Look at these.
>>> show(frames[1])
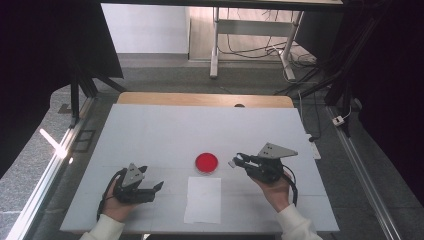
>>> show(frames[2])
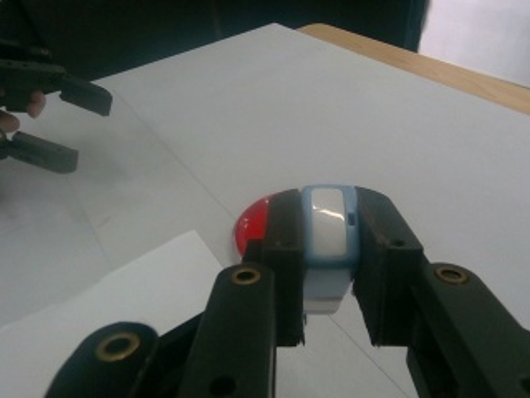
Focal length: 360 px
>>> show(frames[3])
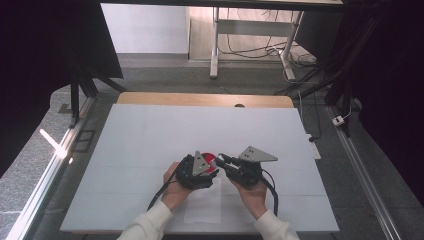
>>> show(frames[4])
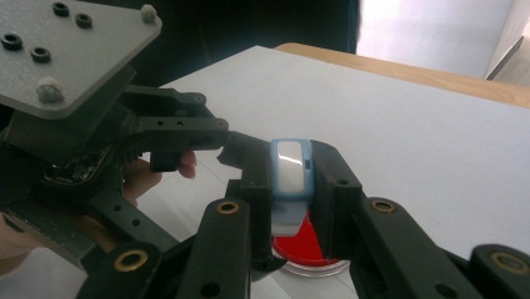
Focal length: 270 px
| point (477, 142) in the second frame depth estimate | 317 millimetres |
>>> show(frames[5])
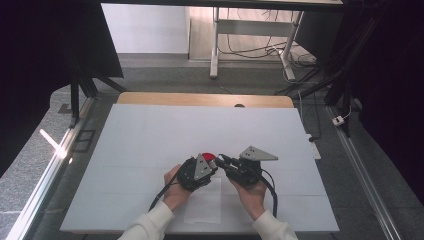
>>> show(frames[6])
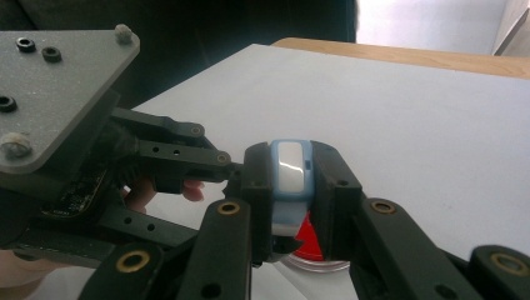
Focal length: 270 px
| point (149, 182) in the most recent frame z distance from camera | 157 millimetres |
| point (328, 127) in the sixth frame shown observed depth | 309 millimetres |
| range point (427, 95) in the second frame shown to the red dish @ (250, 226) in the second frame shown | 269 millimetres |
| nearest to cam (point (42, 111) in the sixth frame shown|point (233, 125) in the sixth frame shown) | Point (42, 111) in the sixth frame shown |
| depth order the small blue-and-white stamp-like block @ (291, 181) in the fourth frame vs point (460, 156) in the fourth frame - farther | Point (460, 156) in the fourth frame |
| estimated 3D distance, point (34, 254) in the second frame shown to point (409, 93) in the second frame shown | 388 millimetres |
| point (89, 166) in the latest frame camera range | 118 millimetres |
